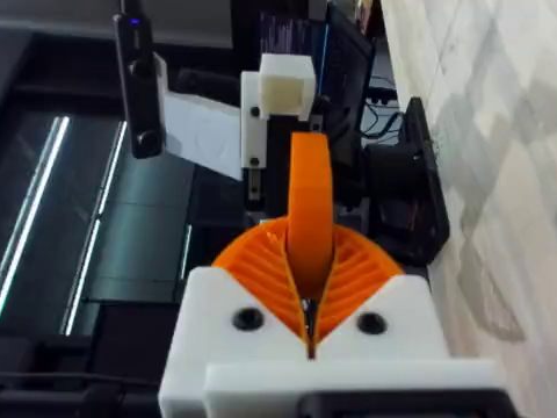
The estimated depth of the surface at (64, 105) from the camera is 324.8 centimetres.
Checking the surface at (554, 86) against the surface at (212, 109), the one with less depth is the surface at (554, 86).
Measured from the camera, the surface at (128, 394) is 34.8 centimetres away.
